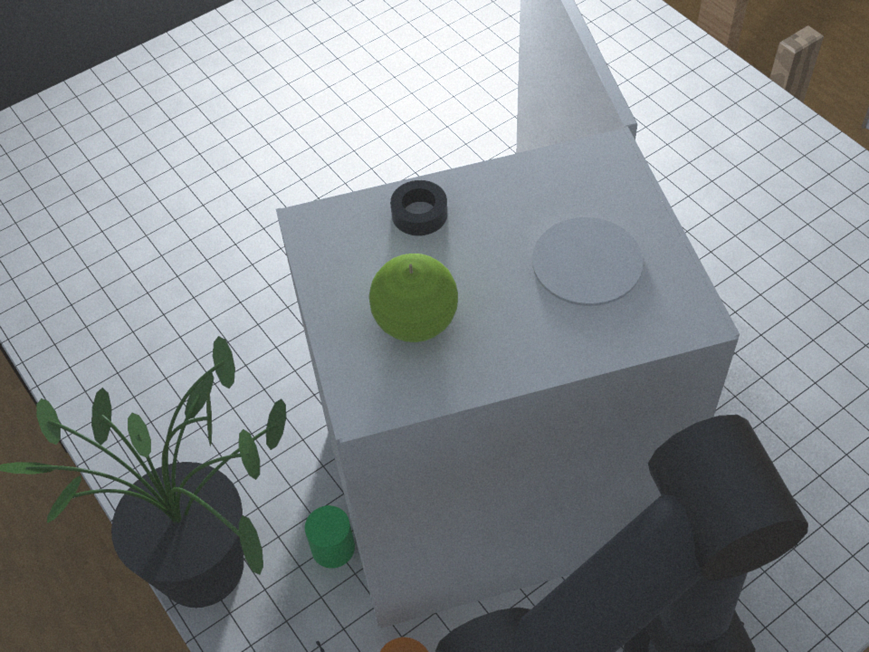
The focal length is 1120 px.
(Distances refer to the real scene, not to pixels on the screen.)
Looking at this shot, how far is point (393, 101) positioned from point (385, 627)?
86.1cm

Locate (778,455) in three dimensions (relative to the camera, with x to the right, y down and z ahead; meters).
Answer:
(0.428, 0.161, 1.393)

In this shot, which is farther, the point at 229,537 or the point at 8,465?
the point at 229,537

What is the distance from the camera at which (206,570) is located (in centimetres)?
119.7

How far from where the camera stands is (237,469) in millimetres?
1413

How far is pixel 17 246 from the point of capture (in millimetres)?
1641

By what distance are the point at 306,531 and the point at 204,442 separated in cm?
22.4

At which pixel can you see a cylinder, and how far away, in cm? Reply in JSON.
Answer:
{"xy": [329, 536], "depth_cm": 128.9}

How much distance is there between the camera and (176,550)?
1.211 meters

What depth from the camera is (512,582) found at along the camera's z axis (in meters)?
1.285

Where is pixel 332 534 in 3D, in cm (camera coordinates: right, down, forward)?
(-11.7, 24.0, 129.0)

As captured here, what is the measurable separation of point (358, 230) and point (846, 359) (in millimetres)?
747

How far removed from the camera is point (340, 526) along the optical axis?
1295 mm

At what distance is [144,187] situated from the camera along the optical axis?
1.699 m

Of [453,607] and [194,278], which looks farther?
[194,278]

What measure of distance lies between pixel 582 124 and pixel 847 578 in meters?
0.607

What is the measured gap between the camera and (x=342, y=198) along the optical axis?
109.1 centimetres

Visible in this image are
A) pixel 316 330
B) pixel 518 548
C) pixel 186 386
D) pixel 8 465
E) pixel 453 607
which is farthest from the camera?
pixel 186 386
